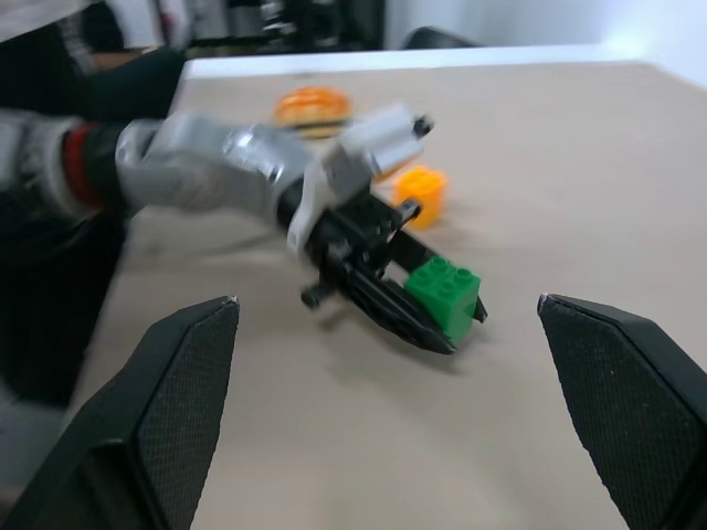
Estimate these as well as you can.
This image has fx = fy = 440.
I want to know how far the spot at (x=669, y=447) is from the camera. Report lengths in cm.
6.4cm
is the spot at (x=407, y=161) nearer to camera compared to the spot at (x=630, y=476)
no
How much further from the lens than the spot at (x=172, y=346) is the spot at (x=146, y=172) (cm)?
20.3cm
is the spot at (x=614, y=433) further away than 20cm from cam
no
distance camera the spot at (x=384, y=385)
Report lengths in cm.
24.8cm
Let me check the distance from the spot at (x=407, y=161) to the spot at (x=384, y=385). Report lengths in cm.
12.5cm
